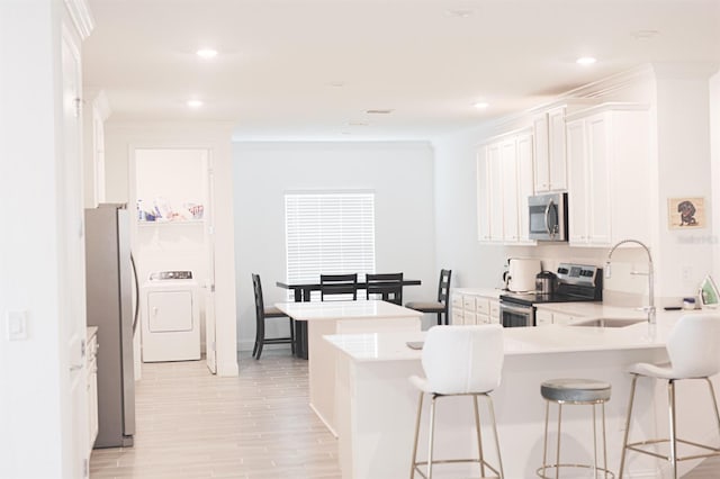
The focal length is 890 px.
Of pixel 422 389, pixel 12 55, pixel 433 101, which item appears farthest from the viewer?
pixel 433 101

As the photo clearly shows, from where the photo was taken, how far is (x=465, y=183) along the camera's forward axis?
10438mm

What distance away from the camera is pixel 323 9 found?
4.69 meters

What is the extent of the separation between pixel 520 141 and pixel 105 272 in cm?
377

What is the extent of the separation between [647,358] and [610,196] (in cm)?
181

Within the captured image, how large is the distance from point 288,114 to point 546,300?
10.2 feet

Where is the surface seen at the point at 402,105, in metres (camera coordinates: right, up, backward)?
(0.39, 1.24, -8.24)

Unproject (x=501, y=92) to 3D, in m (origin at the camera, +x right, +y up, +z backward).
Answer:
(1.20, 1.24, -7.57)

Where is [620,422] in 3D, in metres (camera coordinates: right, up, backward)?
(1.43, -1.01, -4.92)

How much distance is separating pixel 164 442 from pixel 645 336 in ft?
11.3

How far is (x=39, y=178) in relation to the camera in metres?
3.47

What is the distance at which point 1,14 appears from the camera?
3416 mm

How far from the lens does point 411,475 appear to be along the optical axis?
4.45 meters

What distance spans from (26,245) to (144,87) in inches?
148

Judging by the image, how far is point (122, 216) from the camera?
6285 mm

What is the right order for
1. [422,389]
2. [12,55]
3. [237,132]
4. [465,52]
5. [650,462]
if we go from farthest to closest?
[237,132] → [465,52] → [650,462] → [422,389] → [12,55]

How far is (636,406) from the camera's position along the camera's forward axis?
4941 mm

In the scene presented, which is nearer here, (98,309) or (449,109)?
(98,309)

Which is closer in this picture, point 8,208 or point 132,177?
point 8,208

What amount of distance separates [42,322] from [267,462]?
260cm

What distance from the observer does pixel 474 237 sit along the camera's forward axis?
10.2 metres

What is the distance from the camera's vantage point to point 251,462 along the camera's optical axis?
5762mm

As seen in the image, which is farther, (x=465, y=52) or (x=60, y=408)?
(x=465, y=52)
